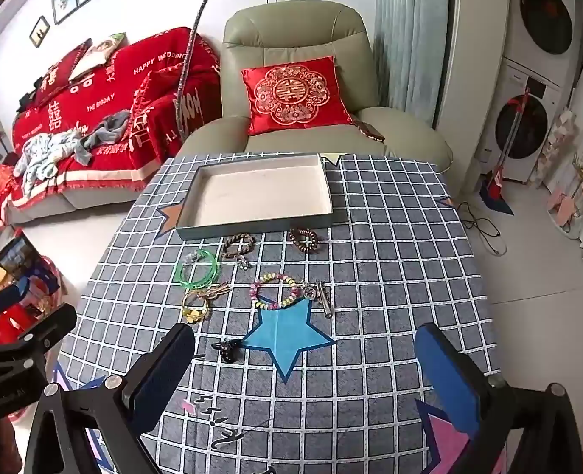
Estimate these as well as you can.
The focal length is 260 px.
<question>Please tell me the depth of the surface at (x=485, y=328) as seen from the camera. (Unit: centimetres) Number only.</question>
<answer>30.5</answer>
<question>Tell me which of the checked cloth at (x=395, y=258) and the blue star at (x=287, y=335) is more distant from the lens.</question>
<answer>checked cloth</answer>
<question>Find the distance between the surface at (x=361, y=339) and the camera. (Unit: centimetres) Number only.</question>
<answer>33.0</answer>
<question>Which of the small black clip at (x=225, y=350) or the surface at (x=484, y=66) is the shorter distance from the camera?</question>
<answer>small black clip at (x=225, y=350)</answer>
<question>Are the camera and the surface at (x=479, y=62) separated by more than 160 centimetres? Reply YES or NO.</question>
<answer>NO</answer>
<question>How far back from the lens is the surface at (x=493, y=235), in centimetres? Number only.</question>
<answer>111.8</answer>
